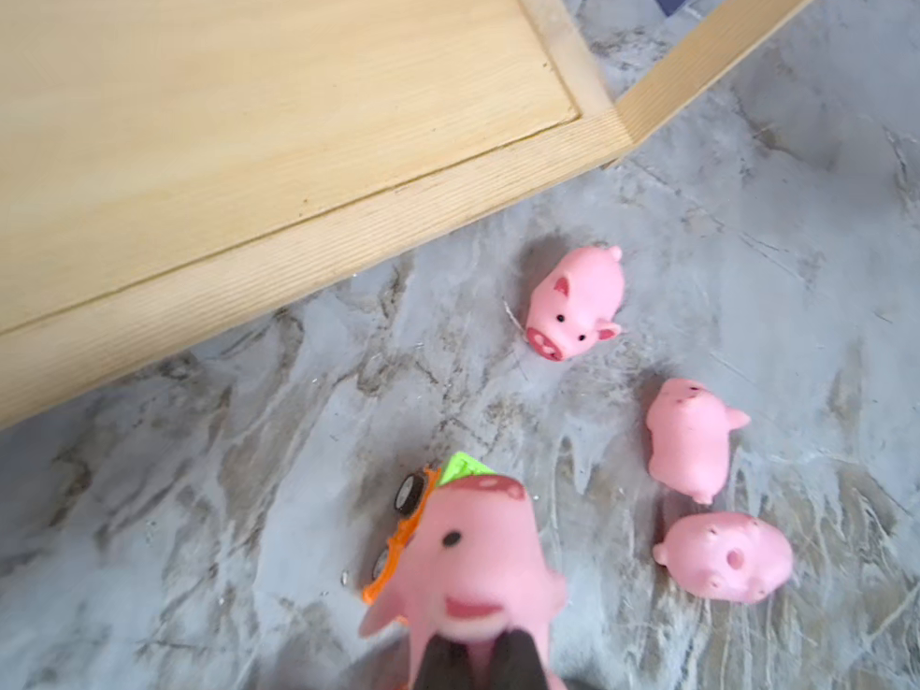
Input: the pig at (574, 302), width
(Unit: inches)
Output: Best guess: 1.4 in.
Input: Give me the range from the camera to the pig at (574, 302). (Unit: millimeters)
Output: Approximately 238 mm.
